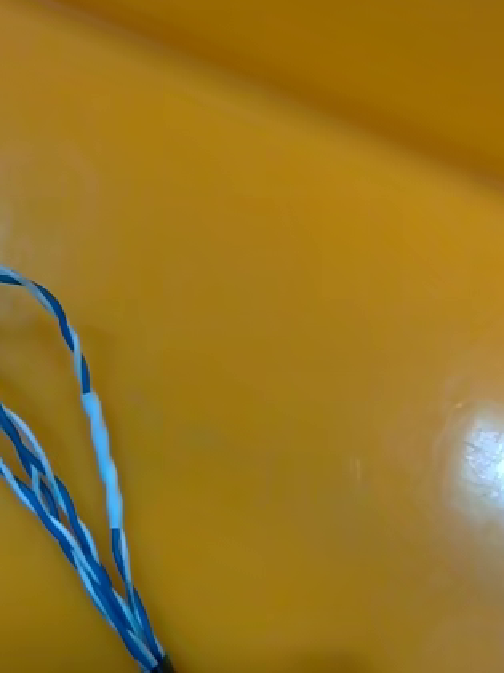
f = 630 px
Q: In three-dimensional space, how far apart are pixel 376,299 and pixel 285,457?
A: Around 3.3 cm, point to point.
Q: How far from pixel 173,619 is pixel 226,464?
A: Roughly 2.8 cm.
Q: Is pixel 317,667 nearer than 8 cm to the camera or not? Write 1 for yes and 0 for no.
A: 0
